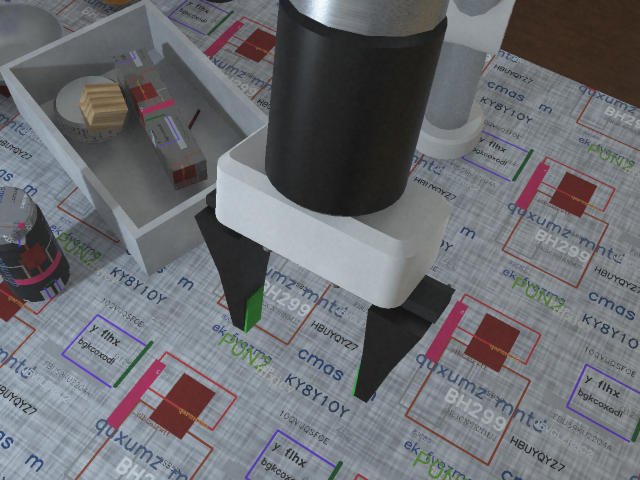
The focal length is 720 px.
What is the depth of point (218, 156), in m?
0.867
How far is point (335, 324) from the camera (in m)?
0.755
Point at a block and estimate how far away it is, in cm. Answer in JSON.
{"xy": [103, 107], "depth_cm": 80.5}
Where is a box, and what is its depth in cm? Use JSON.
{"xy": [160, 119], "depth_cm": 82.7}
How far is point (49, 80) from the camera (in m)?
0.886
